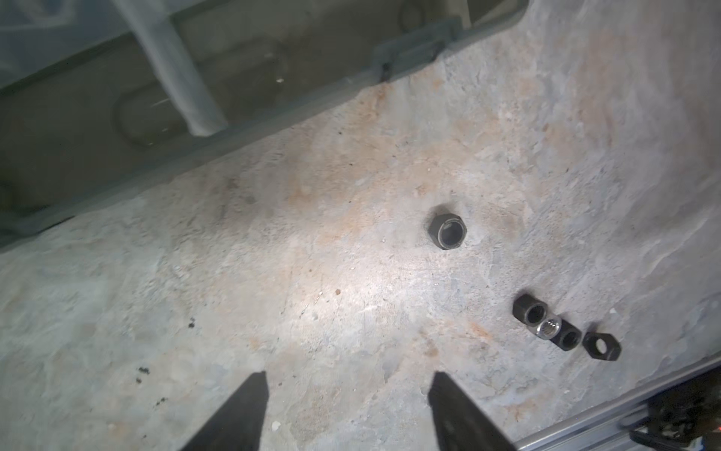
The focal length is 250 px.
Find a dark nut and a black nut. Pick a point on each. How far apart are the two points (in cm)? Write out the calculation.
Dark nut: at (529, 309), depth ≈ 19.9 cm
Black nut: at (609, 354), depth ≈ 21.7 cm
Difference across the image ≈ 9.2 cm
Depth difference = 21.7 - 19.9 = 1.8 cm
Distance = √(difference across the image² + depth difference²) = √(9.2² + 1.8²) = 9.4 cm
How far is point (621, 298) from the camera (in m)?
0.228
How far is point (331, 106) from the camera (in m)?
0.145
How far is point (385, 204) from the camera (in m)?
0.167
